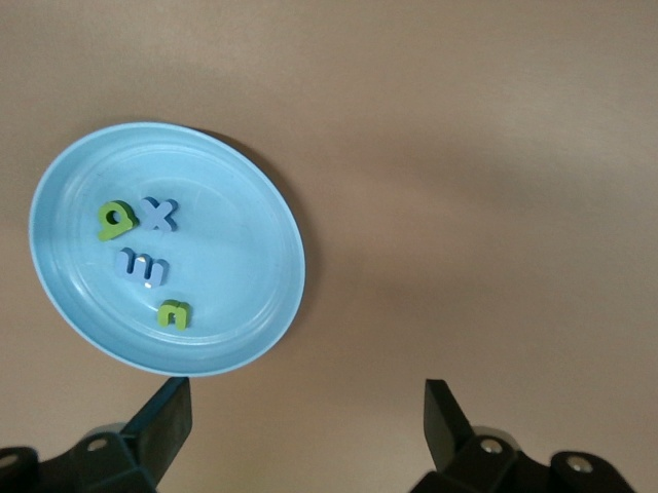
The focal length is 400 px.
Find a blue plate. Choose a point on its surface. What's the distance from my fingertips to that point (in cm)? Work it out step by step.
Where the fingertips would meet: at (307, 401), depth: about 16.4 cm
Blue plate: at (229, 259), depth: about 31.0 cm
Forward = object depth - fingertip depth = 31.0 - 16.4 = 14.6 cm
Right of the fingertips: about -6.9 cm
Down from the fingertips: about -5.6 cm
Straight-line distance = sqrt(forward^2 + right^2 + down^2) = sqrt(14.6^2 + (-6.9)^2 + (-5.6)^2) = 17.1 cm
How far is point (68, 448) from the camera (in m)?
0.395
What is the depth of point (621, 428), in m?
0.374
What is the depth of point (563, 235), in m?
0.304
